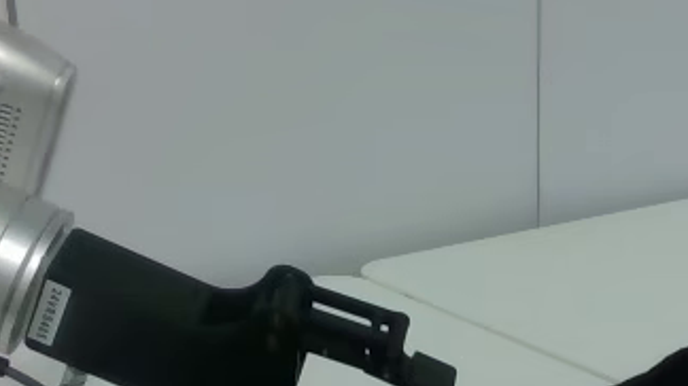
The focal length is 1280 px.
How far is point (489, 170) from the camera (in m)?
0.998
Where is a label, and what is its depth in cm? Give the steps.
Pixel: (54, 300)
Edge pixels: (38, 343), (59, 285)
Size in pixels = √((59 − 38)² + (343 − 285)²) = 62 px
Physical size ≈ 2.3 cm
Distance from the camera = focal length × physical size / size in pixels = 1280 × 2.3 / 62 = 47.5 cm
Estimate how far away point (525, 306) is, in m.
0.815
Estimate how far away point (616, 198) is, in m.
1.070
